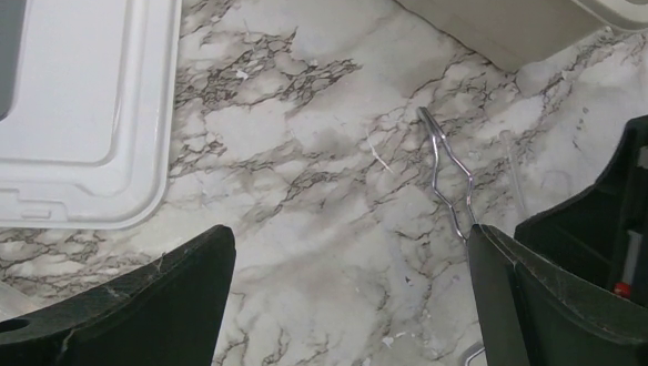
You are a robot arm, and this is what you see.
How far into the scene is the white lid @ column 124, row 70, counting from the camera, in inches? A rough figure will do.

13 in

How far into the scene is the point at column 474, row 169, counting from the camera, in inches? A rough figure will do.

15 in

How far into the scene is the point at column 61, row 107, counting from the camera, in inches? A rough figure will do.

13 in

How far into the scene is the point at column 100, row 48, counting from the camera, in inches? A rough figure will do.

13 in

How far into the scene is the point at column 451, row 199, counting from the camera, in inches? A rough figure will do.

15 in

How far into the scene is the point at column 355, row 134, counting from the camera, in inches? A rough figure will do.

15 in

